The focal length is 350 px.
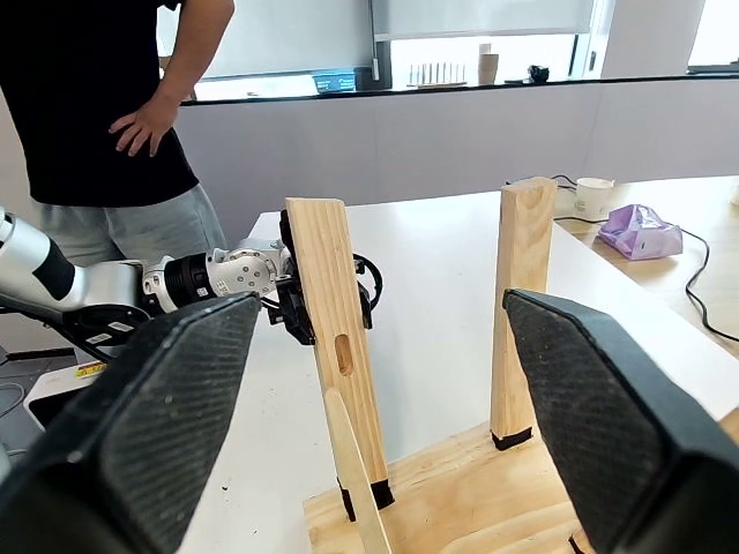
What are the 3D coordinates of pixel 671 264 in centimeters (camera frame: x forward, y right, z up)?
(63.2, 52.7, 3.8)

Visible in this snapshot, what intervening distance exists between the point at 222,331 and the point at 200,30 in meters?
0.955

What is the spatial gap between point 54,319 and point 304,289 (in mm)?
274

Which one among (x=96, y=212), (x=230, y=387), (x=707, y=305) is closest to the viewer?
(x=230, y=387)

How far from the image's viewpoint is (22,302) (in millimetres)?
303

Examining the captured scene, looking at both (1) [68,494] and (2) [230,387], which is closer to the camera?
(1) [68,494]

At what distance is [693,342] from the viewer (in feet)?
1.468

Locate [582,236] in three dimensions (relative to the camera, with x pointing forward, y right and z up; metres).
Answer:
(0.754, 0.436, 0.107)

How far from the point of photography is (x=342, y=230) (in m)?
0.218

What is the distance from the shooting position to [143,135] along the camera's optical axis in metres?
0.810

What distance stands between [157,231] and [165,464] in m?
0.989

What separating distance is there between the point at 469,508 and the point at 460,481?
22 mm

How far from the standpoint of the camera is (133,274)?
35.9 cm

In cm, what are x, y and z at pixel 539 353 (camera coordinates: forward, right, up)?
(8.3, 3.8, -1.6)

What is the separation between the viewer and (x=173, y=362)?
6.3 centimetres

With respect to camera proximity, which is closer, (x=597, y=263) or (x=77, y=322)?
(x=77, y=322)

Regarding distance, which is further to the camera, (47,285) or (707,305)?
(707,305)

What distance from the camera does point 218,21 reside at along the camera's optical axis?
770mm

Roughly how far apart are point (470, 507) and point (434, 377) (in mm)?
171

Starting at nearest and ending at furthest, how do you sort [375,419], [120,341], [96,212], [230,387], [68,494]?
[68,494], [230,387], [375,419], [120,341], [96,212]

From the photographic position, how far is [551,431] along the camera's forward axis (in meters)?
0.077

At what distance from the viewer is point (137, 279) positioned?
362 mm

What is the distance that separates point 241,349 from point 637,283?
2.253 feet
